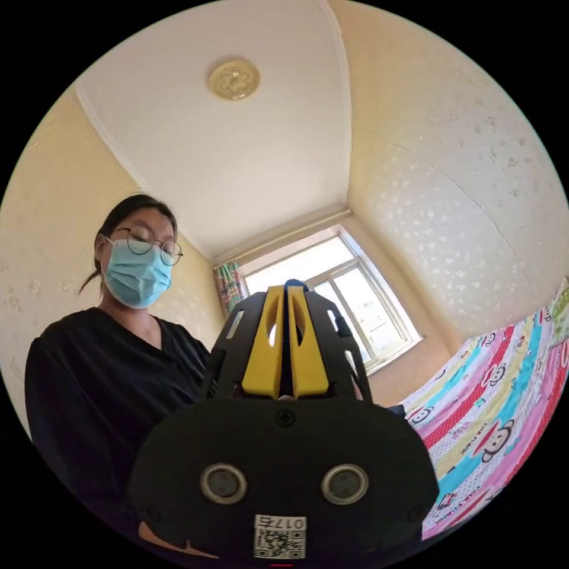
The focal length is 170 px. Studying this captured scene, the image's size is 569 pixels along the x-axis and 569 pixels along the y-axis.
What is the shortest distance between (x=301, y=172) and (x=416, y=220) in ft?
4.34

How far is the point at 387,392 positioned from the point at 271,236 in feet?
7.69

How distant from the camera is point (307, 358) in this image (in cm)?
6.9

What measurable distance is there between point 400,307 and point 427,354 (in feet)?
1.93

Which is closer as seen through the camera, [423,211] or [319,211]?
[423,211]

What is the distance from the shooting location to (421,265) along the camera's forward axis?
1.30 m

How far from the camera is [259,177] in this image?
1521 mm

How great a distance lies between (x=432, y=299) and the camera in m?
1.27

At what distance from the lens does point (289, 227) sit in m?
2.28

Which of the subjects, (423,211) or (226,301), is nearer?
(423,211)

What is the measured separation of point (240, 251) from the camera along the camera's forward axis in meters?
2.30

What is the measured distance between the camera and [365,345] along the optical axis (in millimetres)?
1612

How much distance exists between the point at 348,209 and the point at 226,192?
65.69 inches

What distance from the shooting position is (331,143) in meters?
1.35

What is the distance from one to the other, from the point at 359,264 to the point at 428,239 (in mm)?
998

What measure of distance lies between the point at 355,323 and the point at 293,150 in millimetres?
1999

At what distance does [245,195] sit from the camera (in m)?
1.66

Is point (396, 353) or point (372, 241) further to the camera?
point (372, 241)

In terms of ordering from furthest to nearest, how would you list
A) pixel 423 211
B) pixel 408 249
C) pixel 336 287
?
pixel 336 287 > pixel 408 249 > pixel 423 211

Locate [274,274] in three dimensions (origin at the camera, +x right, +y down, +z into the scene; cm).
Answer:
(-14.1, -22.1, 235.1)

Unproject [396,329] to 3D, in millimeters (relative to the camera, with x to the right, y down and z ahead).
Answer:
(1275, 449, 1594)

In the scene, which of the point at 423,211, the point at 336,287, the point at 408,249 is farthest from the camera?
the point at 336,287

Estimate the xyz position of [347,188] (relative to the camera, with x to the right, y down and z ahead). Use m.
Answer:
(0.876, -1.418, 1.967)
